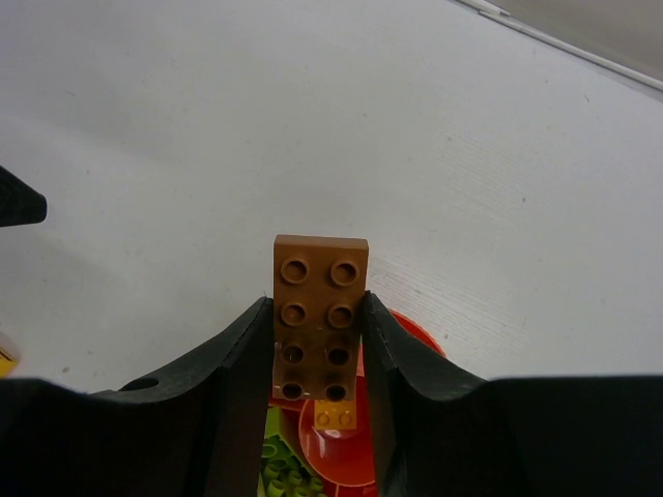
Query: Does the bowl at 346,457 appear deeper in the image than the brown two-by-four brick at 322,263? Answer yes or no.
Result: Yes
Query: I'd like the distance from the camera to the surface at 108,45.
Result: Approximately 39.5 centimeters
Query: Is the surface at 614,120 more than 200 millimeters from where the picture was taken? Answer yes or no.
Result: Yes
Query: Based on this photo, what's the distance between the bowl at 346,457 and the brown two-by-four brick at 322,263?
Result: Approximately 16.5 centimeters
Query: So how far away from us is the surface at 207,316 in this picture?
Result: Approximately 35.3 centimeters
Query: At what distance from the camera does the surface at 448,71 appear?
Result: Approximately 41.4 centimeters
